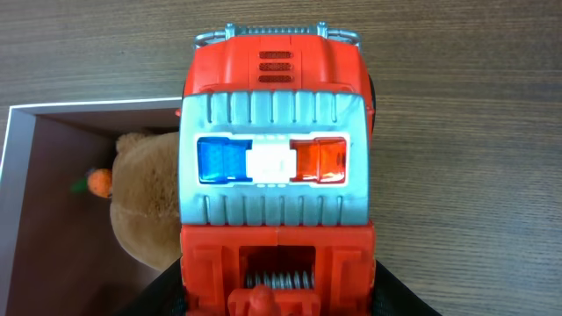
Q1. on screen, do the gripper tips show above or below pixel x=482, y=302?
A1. Above

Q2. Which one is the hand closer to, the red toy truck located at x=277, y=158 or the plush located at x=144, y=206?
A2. The red toy truck

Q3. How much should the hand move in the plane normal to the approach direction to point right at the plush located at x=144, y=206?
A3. 78 mm left; 23 mm down

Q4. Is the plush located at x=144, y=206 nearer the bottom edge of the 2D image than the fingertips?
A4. No

